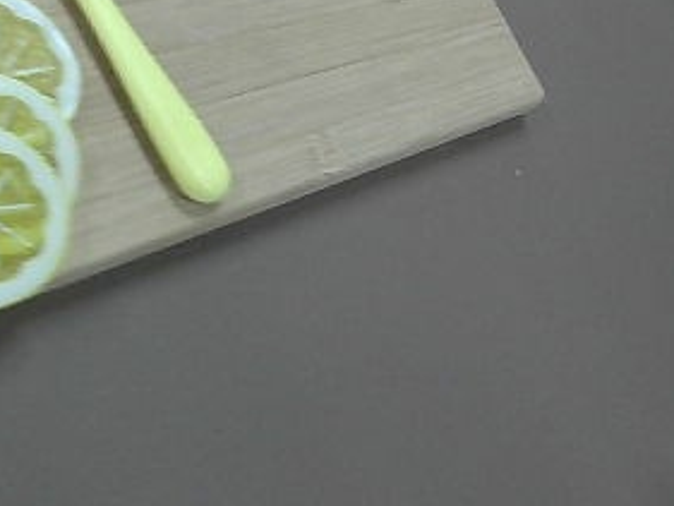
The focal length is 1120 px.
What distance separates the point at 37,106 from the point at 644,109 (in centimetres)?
36.3

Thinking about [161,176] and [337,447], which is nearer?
[161,176]

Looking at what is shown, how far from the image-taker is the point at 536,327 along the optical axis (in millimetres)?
506

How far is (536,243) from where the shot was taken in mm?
524

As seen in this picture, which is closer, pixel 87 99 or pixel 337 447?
pixel 87 99

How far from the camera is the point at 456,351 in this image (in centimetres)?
47.5

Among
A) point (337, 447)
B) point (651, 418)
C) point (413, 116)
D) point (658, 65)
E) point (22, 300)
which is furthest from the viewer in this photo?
point (658, 65)

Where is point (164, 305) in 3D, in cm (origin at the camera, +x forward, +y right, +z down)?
(39.9, -6.2, 1.9)

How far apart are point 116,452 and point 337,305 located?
4.43 inches

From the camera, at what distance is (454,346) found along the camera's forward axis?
0.474 meters

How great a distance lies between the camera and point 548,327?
510 mm

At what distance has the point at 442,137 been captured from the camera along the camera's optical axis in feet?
1.593

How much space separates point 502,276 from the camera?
50.4 centimetres

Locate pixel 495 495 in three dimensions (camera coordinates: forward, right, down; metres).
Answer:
(0.462, 0.063, 0.097)

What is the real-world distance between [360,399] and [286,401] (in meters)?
0.035

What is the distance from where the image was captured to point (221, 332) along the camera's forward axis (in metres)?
0.410

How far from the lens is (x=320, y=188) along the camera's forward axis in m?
0.443

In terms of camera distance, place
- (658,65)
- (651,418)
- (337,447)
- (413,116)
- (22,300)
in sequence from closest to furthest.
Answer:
(22,300), (337,447), (413,116), (651,418), (658,65)

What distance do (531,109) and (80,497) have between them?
0.280 metres

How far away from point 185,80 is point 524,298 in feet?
0.622

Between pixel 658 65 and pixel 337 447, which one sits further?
pixel 658 65

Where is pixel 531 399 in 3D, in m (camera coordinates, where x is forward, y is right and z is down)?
(0.490, 0.083, 0.062)

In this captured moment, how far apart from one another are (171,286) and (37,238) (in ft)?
0.221
